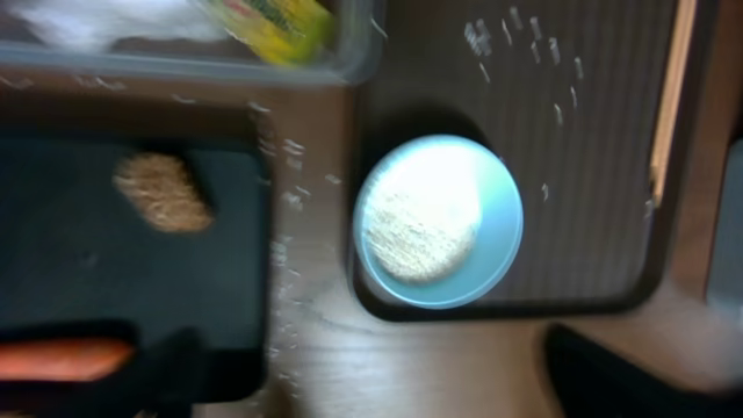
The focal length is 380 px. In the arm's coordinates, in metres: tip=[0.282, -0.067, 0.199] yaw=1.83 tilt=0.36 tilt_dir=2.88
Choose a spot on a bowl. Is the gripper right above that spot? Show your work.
Bowl: pixel (478, 273)
Where the gripper would land: (323, 214)
Gap right in the picture ~ 0.116 m
Gap up in the picture ~ -0.042 m
Picture right, in the arm's axes = (cos(yaw), sin(yaw)) = (cos(1.83), sin(1.83)) = (-0.256, 0.967)
Picture up, in the arm's axes = (-sin(yaw), cos(yaw)) = (-0.967, -0.256)
Move = gap right * picture right + gap up * picture up = 0.116 * (-0.256, 0.967) + (-0.042) * (-0.967, -0.256) = (0.011, 0.123) m
Target = tip + move = (0.282, -0.067) + (0.011, 0.123) = (0.293, 0.056) m
Length of the move = sqrt(0.011**2 + 0.123**2) = 0.123 m
Lined up (within 0.02 m)? 0.123 >= 0.02, so no
